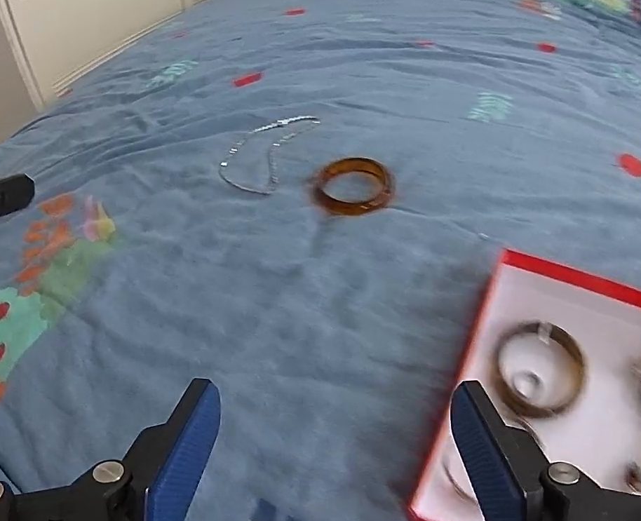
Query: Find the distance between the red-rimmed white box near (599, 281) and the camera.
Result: 27.9 centimetres
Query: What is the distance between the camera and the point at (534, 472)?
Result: 7.1 centimetres
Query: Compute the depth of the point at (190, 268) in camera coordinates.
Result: 37.8 centimetres
